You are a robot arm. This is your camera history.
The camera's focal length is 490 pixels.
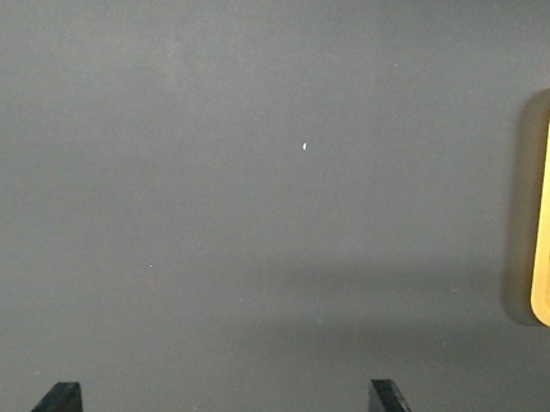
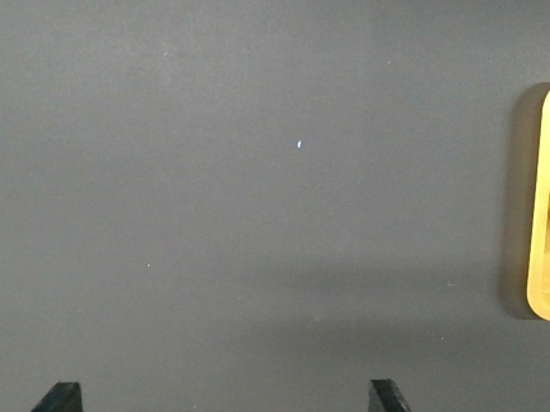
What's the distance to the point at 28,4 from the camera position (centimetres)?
51.9 centimetres
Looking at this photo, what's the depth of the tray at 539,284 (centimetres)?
53.7 centimetres
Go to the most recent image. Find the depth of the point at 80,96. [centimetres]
53.2 centimetres
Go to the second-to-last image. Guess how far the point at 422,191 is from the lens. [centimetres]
54.5 centimetres
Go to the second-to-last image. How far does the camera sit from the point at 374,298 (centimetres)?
56.2 centimetres
